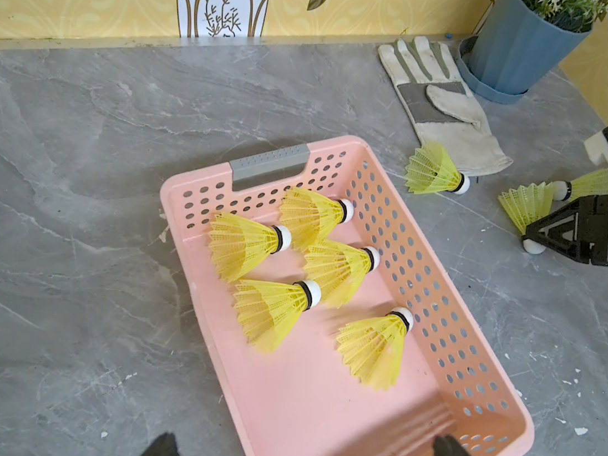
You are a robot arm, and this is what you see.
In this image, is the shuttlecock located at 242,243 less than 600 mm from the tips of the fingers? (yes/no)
Yes.
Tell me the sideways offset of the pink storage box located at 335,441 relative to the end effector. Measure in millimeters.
right by 32
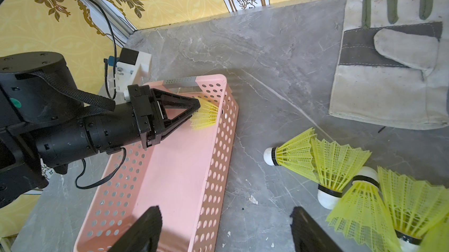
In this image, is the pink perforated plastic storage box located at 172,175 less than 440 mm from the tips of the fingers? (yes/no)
Yes.
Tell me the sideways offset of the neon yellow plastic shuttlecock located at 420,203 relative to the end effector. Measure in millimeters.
right by 192
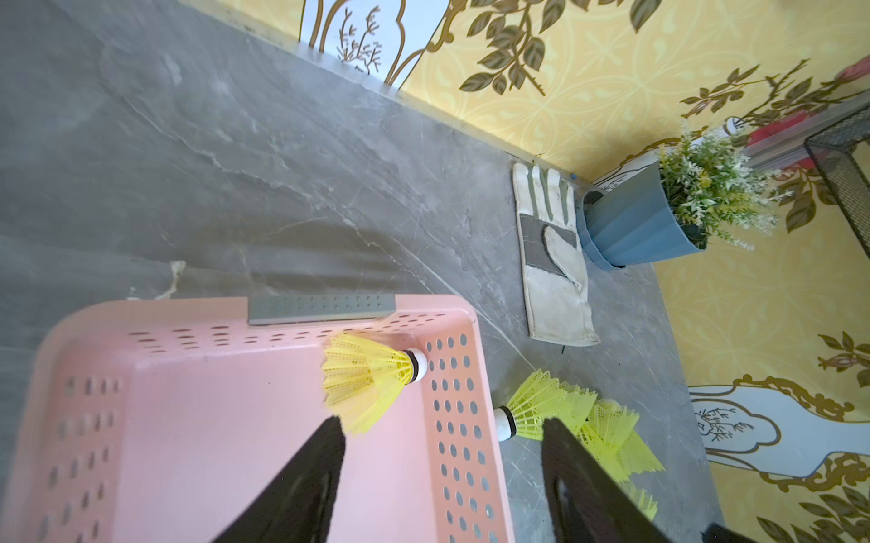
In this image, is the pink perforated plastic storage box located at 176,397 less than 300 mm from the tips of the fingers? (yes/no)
Yes.
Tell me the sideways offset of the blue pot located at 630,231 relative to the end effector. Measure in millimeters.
right by 278
